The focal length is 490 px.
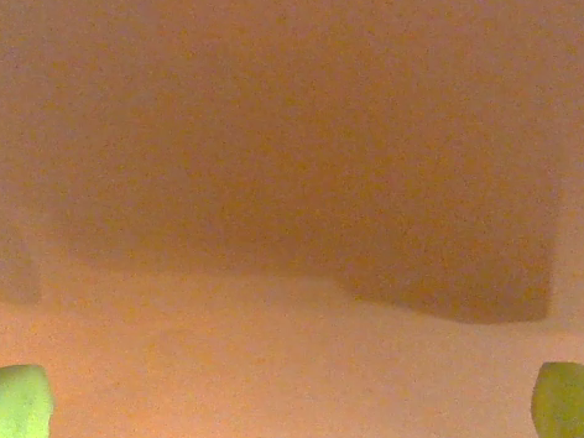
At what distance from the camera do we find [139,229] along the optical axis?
0.10m

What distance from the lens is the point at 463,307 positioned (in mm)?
107

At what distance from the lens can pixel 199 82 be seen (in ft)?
0.31

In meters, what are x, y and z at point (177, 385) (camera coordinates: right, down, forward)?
(-0.028, 0.040, 0.117)

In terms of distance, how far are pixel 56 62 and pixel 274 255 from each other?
5.8cm

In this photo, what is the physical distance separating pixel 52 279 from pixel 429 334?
0.282 feet

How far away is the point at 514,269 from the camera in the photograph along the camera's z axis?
0.10m

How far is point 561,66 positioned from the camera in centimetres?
9.0

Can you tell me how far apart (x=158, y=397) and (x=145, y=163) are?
0.06 metres

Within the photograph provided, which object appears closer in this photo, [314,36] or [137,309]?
[314,36]

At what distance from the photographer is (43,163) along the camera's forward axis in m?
0.10

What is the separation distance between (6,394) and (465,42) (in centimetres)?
10.2

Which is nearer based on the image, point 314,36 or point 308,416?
point 314,36

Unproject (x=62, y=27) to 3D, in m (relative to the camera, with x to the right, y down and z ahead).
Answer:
(-0.044, -0.037, 0.091)

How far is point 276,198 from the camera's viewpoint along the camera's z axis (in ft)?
0.33

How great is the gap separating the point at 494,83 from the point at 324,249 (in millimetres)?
46

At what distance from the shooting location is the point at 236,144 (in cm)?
9.7

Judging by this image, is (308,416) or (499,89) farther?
(308,416)

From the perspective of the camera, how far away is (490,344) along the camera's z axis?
110 mm

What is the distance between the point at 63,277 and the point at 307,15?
0.08m

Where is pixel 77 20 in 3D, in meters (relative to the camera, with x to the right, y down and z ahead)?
(-0.041, -0.038, 0.090)
